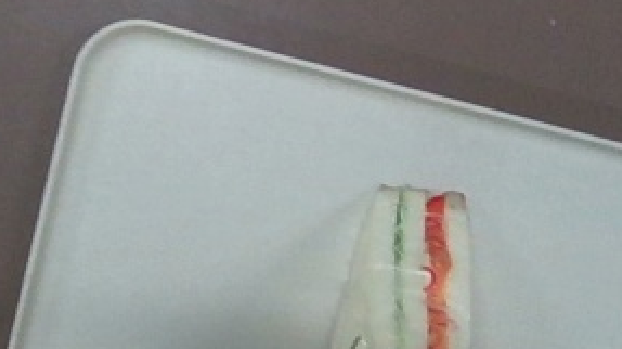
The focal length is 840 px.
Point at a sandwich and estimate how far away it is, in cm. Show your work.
Pixel: (397, 321)
Edge pixels: (336, 320), (468, 328)
Size in pixels = sqrt((468 - 336)^2 + (328 - 320)^2) = 132 px
True size: about 6.7 cm
Distance = focal length * true size / size in pixels = 840 * 6.7 / 132 = 42.6 cm
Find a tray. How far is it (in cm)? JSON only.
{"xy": [157, 217], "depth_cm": 44.7}
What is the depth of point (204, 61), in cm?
44.3
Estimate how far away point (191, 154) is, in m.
0.446
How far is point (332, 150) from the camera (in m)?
0.448
